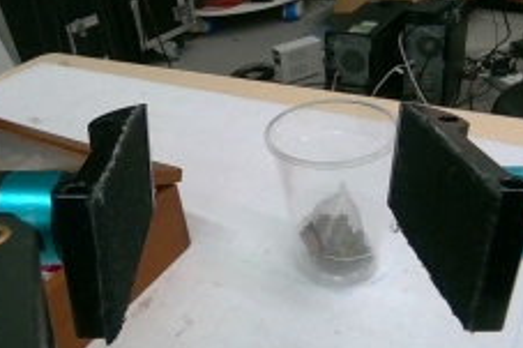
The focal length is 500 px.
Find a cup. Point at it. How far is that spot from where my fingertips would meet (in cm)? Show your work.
Where the fingertips would meet: at (272, 199), depth: about 11.2 cm
Cup: at (332, 134), depth: about 28.9 cm
Ahead = object depth - fingertip depth = 28.9 - 11.2 = 17.7 cm
Right of the fingertips: about 4.9 cm
Down from the fingertips: about -2.7 cm
Straight-line distance = sqrt(ahead^2 + right^2 + down^2) = sqrt(17.7^2 + 4.9^2 + (-2.7)^2) = 18.6 cm
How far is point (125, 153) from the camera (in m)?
0.09
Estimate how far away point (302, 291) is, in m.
0.29
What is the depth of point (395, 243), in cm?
31.9
